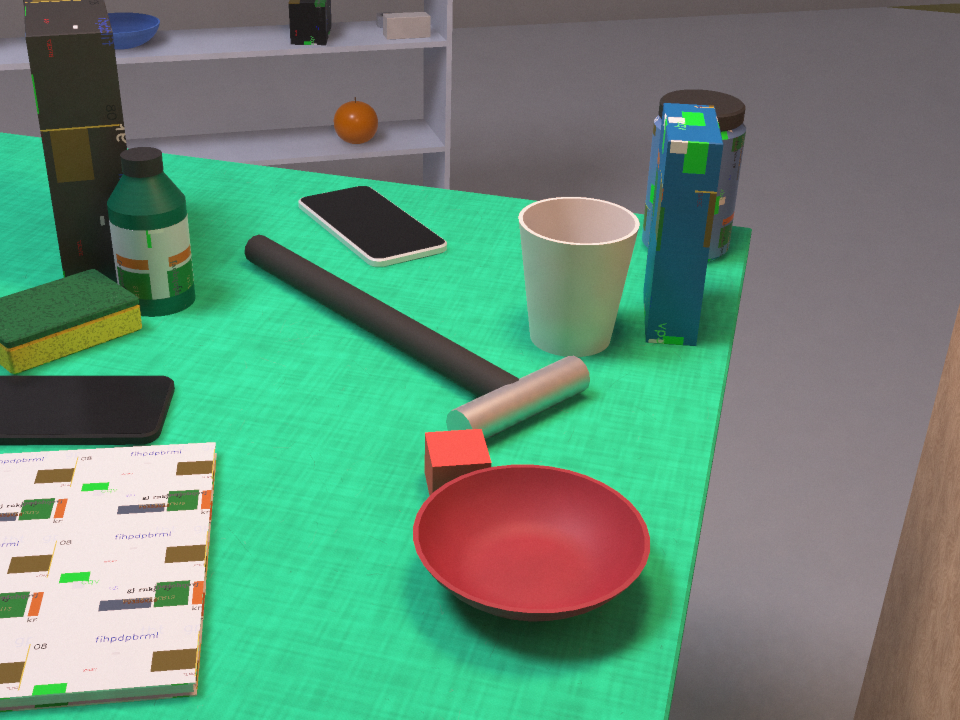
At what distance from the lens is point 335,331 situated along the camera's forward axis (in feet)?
3.010

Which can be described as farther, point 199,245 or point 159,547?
point 199,245

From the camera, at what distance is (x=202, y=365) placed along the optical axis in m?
0.868

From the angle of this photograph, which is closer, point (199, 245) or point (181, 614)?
point (181, 614)

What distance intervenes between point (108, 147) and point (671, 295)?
1.441 ft

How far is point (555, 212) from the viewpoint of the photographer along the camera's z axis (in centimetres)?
90.8

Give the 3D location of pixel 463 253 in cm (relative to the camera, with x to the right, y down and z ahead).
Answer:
(-1.4, -9.3, 104.6)

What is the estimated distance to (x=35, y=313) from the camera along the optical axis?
87.0 cm

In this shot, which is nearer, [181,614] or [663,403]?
[181,614]

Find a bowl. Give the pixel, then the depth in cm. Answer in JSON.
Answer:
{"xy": [531, 541], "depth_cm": 69.7}

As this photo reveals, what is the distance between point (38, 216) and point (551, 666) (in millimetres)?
703

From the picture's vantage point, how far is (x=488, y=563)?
679 millimetres

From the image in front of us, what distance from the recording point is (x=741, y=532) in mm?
1923

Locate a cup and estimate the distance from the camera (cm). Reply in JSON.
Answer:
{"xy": [575, 272], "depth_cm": 84.8}

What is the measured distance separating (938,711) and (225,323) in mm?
621

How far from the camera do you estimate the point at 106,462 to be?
0.744 meters

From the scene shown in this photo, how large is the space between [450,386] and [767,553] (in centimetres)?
116.4

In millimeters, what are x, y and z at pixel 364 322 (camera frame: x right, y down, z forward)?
(-87, -28, 902)

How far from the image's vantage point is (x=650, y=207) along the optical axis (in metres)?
1.037
